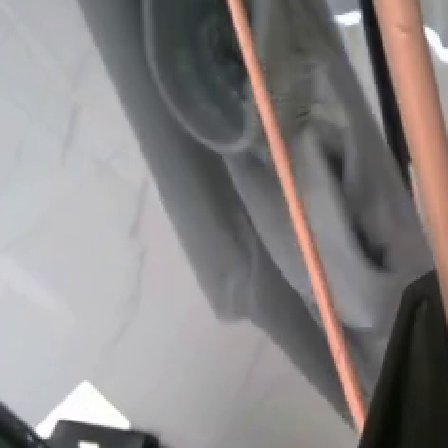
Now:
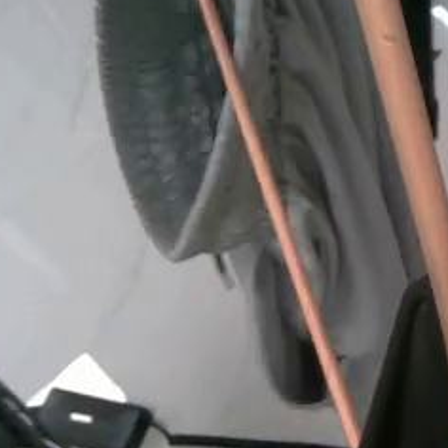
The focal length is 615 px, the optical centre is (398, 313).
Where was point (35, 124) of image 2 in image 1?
[28, 161]
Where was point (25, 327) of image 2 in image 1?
[29, 360]
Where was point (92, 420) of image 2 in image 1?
out of view
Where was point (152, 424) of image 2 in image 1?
out of view
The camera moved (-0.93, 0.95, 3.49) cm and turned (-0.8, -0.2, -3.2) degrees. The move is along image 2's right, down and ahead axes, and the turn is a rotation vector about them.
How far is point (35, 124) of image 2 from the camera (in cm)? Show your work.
Same point in image 1: (28, 161)
Lens distortion: too large to triangulate
Depth by eye ≈ 149.7 cm
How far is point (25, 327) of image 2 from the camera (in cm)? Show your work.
Same point in image 1: (29, 360)
Lens distortion: too large to triangulate
Depth by eye ≈ 127.4 cm
